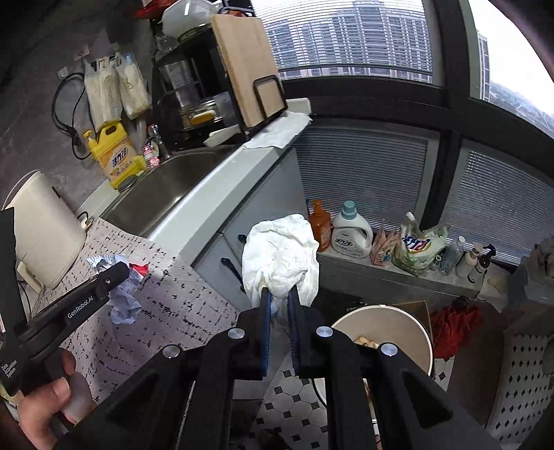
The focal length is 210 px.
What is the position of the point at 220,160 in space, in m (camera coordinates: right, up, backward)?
(-0.126, 0.173, -0.445)

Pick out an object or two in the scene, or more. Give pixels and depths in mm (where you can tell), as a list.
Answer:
- wrapper (119, 297): 162 mm
- red cloth (453, 325)
- round cream trash bin (384, 332): 411 mm

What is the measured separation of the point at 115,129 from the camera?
50.0 centimetres

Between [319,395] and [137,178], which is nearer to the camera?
[319,395]

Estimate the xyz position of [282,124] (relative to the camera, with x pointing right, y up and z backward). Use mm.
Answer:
(16, 304, -518)

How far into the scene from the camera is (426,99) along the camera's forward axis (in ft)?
1.24

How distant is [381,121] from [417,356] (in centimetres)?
60.8

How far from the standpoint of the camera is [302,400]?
79.9 centimetres

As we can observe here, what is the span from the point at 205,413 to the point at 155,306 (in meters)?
0.27

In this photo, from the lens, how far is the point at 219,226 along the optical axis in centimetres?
35.1

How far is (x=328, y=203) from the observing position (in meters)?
0.85

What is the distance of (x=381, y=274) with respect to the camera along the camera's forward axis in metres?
0.81

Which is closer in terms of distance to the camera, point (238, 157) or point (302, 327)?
point (302, 327)

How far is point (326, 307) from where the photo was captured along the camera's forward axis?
1.04 metres

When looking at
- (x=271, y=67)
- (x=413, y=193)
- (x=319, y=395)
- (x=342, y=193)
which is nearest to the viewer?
(x=319, y=395)

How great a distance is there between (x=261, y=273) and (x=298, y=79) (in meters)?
0.65

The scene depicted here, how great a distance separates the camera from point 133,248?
1.009ft

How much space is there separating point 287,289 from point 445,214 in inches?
30.36
